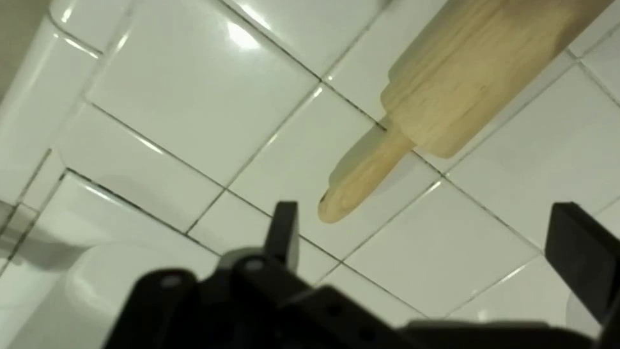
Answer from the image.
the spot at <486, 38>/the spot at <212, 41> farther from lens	the spot at <212, 41>
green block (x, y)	can't see any green block
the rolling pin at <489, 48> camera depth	22.2 centimetres
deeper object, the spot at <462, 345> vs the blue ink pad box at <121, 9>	not in the image
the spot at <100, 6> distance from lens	28.2 centimetres
